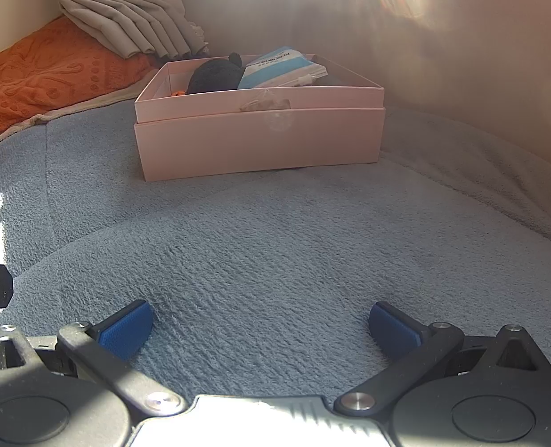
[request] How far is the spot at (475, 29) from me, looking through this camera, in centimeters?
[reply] That's 26.8 centimeters.
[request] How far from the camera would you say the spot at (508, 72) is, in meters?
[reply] Close to 0.263 meters.
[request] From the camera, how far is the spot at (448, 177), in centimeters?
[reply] Estimated at 25.1 centimeters.
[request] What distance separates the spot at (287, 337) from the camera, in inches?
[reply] The camera is 5.2 inches from the spot at (287, 337).
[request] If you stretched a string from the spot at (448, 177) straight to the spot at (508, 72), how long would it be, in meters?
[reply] ~0.162 meters
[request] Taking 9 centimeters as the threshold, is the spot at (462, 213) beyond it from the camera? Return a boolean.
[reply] true
